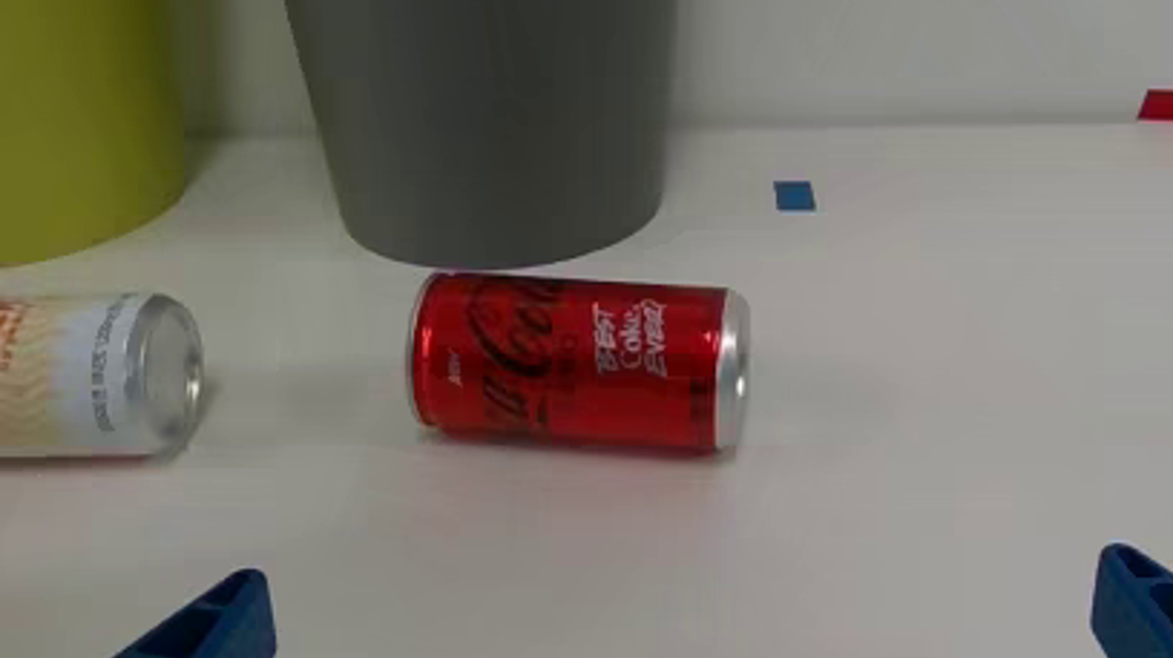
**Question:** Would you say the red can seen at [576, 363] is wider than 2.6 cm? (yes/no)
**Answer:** yes

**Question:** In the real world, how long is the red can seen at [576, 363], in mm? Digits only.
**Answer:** 106

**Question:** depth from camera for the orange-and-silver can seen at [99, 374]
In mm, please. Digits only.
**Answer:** 340

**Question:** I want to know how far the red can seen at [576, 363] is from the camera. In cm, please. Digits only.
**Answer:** 34.9

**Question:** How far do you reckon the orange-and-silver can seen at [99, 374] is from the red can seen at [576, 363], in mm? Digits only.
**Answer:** 144

